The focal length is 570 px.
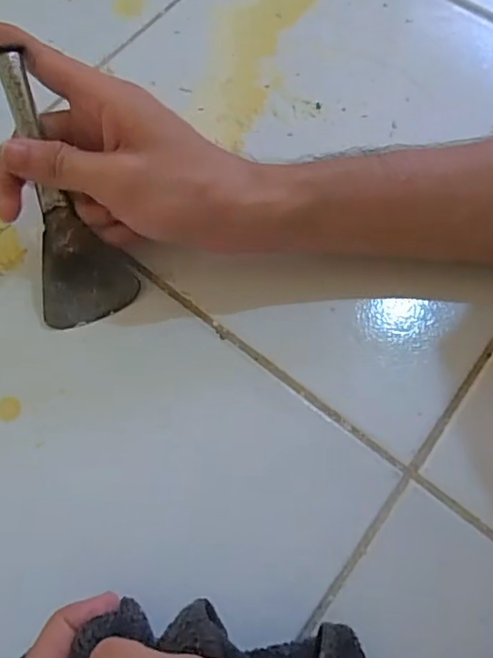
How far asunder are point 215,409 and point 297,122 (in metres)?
0.188

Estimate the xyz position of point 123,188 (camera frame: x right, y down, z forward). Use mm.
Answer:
(-55, -63, 247)

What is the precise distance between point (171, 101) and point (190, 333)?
0.159 metres

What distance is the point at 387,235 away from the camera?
28.3 centimetres

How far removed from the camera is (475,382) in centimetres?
30.1

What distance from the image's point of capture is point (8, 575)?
0.864 ft

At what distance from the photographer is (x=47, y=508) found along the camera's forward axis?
273mm

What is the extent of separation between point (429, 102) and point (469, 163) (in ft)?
0.364

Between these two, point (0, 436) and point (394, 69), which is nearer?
point (0, 436)

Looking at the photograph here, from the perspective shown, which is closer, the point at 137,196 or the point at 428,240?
the point at 137,196

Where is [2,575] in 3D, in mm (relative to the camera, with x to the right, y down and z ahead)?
(-113, 114, 264)

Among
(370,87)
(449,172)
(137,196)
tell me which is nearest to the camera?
(137,196)

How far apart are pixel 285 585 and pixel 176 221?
6.75 inches

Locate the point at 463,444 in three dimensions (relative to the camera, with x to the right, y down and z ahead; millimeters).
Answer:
(105, 55, 291)

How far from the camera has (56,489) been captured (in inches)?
10.88

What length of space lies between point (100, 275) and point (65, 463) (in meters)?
0.096

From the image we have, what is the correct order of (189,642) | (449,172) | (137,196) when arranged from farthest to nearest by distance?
(449,172)
(137,196)
(189,642)

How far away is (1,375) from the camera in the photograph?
0.946ft

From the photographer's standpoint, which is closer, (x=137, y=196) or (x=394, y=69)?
(x=137, y=196)

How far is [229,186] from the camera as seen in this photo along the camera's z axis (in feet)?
0.838

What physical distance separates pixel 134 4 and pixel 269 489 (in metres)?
0.334

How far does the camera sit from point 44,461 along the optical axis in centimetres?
27.9

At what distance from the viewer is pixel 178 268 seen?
0.311 metres
